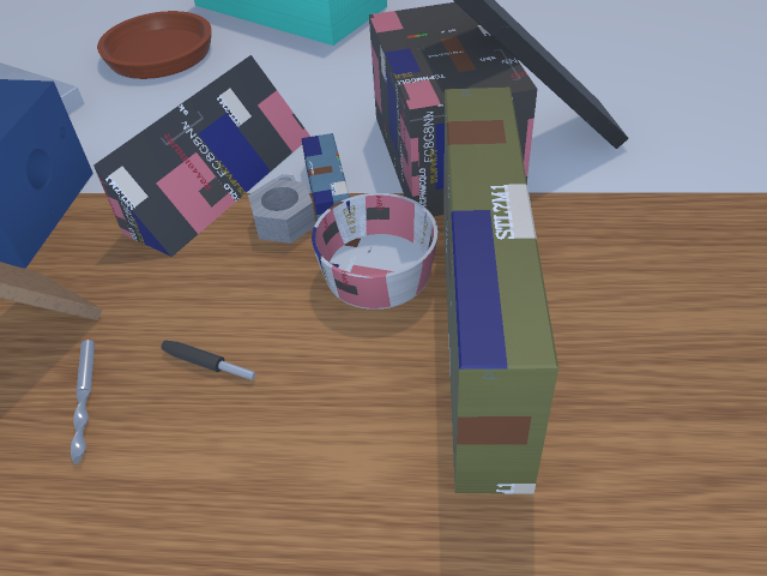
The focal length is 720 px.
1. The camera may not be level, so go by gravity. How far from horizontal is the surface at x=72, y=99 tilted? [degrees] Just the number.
89
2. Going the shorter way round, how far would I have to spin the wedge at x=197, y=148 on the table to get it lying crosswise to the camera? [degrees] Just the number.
58
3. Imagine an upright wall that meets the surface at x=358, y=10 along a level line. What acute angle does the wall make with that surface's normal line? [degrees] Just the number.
90
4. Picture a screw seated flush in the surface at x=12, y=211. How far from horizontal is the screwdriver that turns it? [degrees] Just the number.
0
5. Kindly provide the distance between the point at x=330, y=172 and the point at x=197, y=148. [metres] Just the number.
0.078
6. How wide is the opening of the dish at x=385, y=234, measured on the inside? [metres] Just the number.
0.058
